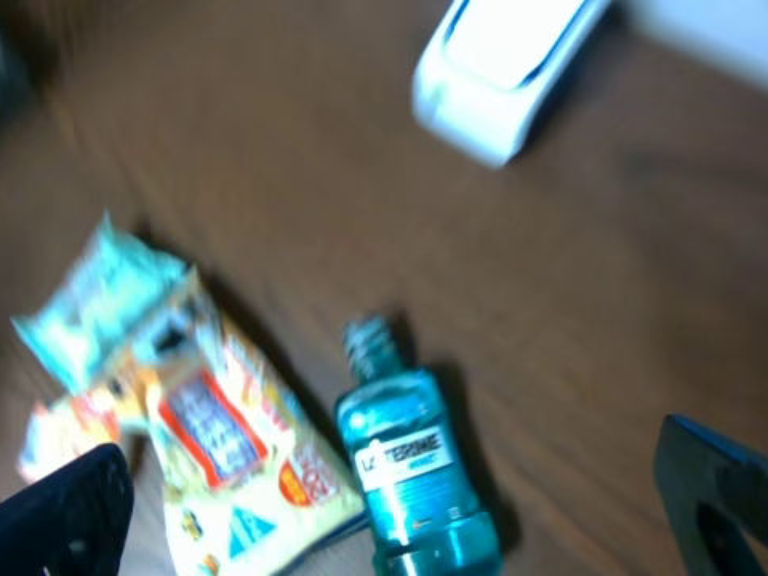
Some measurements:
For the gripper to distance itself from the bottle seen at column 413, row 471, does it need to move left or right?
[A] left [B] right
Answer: A
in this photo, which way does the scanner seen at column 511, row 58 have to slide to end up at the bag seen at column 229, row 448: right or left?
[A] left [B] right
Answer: A
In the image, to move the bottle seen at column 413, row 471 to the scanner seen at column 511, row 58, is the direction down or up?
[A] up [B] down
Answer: A
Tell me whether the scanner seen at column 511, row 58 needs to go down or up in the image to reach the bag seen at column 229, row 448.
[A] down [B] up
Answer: A
